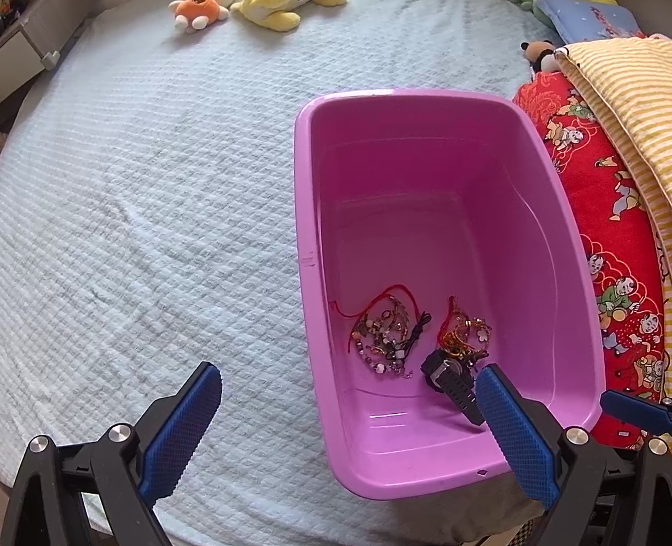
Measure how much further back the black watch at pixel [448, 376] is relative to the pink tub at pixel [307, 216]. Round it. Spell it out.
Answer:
Seven centimetres
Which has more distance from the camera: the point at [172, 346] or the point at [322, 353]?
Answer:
The point at [172, 346]
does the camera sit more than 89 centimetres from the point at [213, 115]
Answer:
No
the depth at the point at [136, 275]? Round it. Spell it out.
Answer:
Forty-three centimetres
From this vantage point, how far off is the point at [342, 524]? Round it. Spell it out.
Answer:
Thirty-four centimetres
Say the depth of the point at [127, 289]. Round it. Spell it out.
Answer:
Forty-three centimetres
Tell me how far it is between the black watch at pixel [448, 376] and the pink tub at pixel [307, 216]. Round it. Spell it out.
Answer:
Twenty-two centimetres
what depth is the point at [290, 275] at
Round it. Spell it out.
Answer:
Forty-three centimetres
